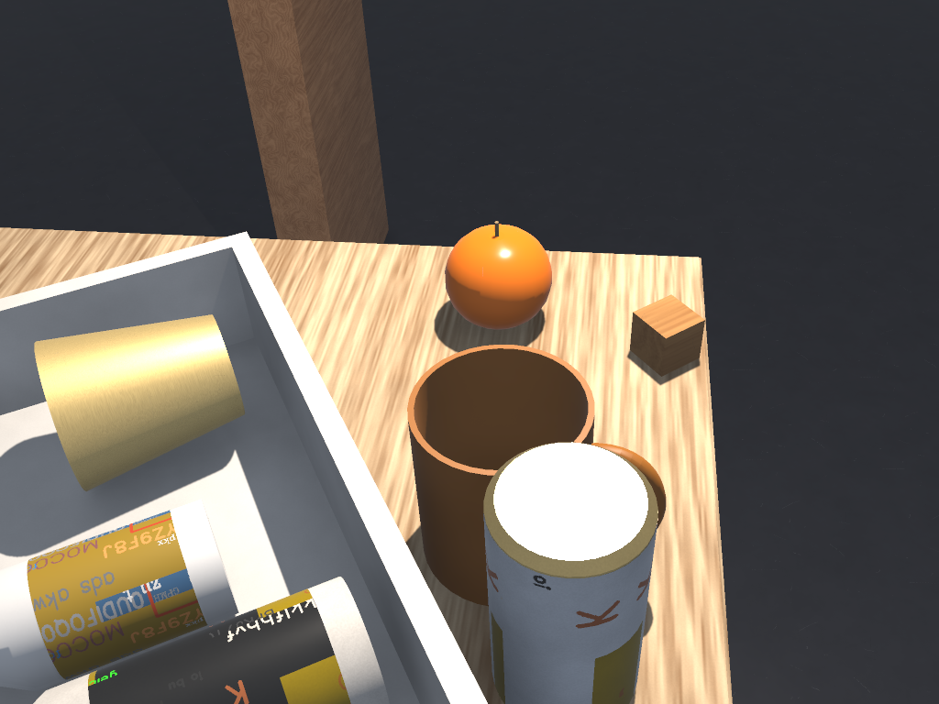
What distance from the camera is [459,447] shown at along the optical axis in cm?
50.9

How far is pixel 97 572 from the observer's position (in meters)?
0.428

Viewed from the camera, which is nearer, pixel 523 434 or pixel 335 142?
pixel 523 434

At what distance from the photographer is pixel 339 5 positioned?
5.829ft

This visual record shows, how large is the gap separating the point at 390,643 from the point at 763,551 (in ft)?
3.968

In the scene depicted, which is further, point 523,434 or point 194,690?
point 523,434

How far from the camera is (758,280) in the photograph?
2.076 meters

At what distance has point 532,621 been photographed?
0.369 meters

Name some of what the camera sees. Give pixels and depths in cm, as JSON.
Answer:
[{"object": "can", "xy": [568, 574], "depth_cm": 34.4}]

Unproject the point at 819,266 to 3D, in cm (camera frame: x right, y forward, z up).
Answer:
(75.8, 210.3, 18.6)

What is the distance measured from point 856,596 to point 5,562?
130.1cm

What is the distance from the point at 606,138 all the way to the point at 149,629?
2298 millimetres

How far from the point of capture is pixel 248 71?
1602 millimetres

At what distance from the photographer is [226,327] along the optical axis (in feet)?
2.037

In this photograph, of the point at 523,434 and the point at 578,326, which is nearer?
the point at 523,434

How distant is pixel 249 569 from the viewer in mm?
494

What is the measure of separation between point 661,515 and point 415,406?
0.124 meters

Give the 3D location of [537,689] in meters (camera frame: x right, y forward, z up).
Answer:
(0.028, 0.399, -0.139)
